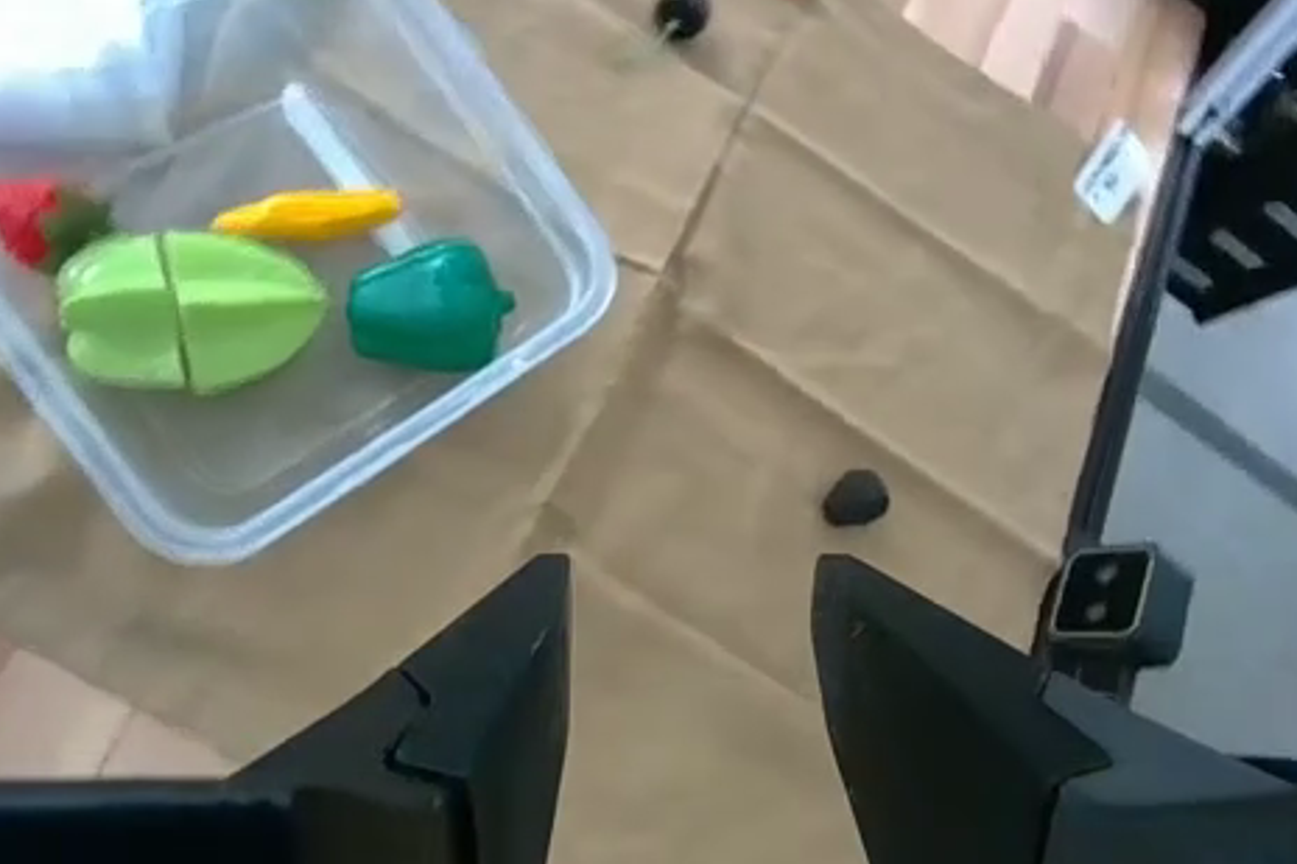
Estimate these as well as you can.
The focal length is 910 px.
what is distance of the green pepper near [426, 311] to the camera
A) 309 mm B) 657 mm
A

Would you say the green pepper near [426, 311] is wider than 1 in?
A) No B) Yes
B

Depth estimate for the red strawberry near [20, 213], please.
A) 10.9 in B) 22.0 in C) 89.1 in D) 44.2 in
A

